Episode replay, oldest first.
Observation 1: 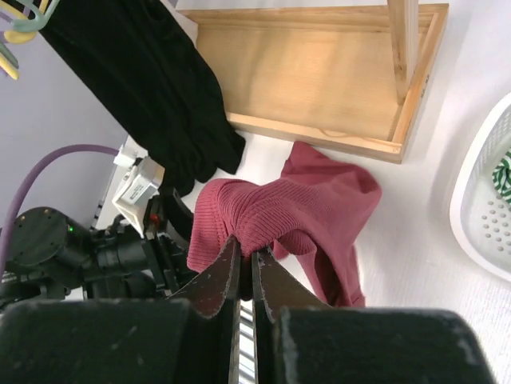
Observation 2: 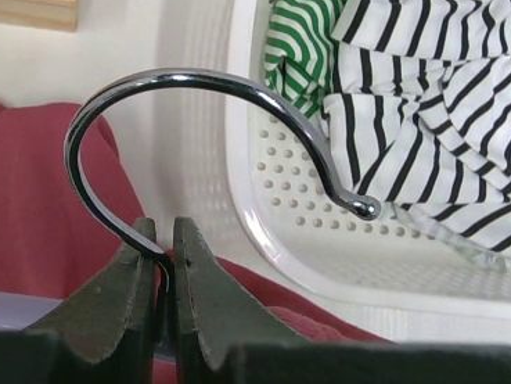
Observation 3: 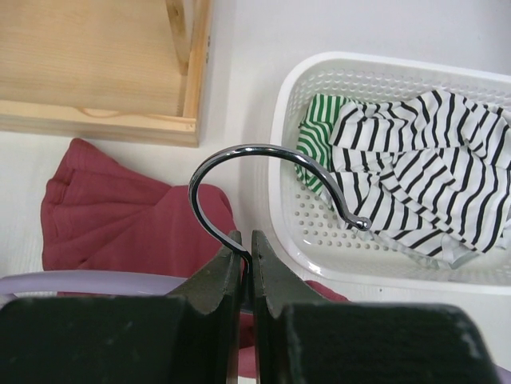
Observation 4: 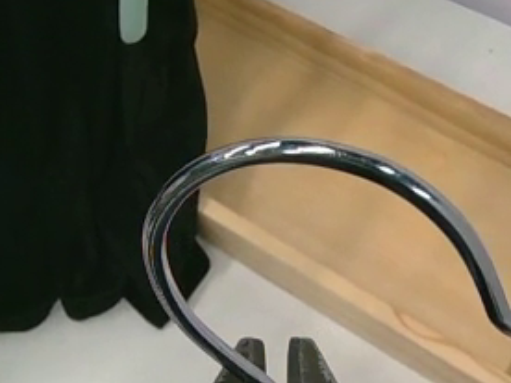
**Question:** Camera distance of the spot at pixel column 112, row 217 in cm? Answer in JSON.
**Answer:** {"value_cm": 62.5}

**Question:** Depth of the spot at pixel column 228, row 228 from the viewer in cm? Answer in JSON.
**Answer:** {"value_cm": 60.5}

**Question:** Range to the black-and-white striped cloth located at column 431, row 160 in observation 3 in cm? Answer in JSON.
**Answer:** {"value_cm": 37.4}

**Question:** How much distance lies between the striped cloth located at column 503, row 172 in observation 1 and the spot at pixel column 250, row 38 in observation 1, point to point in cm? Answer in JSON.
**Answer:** {"value_cm": 52.2}

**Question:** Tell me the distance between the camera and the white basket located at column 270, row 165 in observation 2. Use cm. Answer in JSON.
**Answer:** {"value_cm": 35.9}

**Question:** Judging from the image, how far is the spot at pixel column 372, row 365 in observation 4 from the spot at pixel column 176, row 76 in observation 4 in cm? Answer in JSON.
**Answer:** {"value_cm": 28.8}

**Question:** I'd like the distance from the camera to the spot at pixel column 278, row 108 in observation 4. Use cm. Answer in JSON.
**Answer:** {"value_cm": 73.2}

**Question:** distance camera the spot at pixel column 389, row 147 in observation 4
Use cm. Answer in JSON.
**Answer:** {"value_cm": 69.5}

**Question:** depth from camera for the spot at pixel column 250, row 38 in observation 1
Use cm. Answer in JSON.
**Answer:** {"value_cm": 66.5}

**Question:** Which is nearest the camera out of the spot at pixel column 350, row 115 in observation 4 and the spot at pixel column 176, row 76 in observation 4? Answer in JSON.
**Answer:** {"value": "spot at pixel column 176, row 76 in observation 4"}

